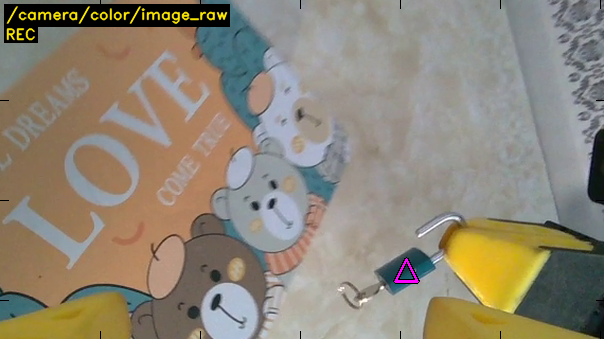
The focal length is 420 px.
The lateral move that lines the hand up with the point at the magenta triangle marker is 6.1 cm right.
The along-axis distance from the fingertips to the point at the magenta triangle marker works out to 8.7 cm.
